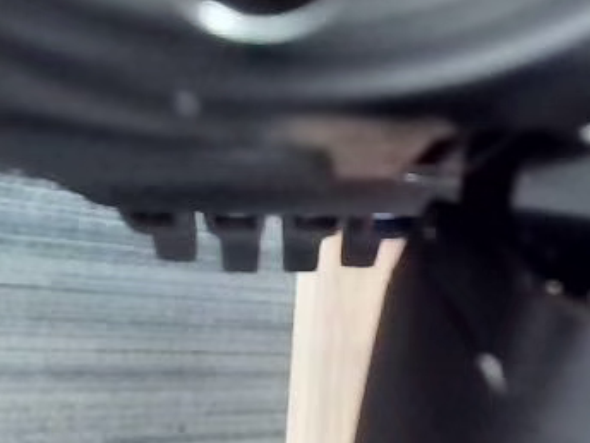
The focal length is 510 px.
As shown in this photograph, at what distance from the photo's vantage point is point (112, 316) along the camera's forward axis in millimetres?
554

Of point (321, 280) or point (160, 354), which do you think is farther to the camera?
point (321, 280)

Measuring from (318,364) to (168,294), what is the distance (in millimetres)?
210

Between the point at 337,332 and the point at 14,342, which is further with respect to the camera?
the point at 337,332

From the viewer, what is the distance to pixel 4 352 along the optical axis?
1.655 ft

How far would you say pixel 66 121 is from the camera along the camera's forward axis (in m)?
0.050

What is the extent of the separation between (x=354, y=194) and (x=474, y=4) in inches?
1.08

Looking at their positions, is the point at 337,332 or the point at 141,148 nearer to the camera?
the point at 141,148

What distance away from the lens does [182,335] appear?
58.5 centimetres

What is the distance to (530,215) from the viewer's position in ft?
0.175

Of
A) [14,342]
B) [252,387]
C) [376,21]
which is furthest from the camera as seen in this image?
[252,387]

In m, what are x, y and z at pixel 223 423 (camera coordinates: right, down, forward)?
(-0.087, 0.246, 0.597)

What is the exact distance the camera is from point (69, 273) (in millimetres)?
539

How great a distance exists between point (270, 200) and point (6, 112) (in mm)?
32

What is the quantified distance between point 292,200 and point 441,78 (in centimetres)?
2.8

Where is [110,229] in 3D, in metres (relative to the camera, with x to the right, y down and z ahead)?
(-0.204, 0.011, 0.562)

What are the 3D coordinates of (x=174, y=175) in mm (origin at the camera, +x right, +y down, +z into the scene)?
(-14, -5, 61)

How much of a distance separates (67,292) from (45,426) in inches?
5.53

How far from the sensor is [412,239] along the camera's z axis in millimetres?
65

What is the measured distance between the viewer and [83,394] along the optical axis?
533 millimetres

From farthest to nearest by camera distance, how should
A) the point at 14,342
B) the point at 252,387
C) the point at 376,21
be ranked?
the point at 252,387 > the point at 14,342 > the point at 376,21

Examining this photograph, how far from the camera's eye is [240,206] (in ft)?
0.245

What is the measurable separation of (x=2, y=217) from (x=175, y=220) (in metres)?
0.496
